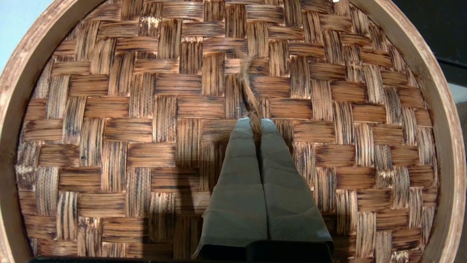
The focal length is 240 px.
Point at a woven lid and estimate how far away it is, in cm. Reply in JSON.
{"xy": [136, 105], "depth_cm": 12.8}
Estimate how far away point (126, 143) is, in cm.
12.5
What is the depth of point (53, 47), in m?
0.13
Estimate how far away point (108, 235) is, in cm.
12.2
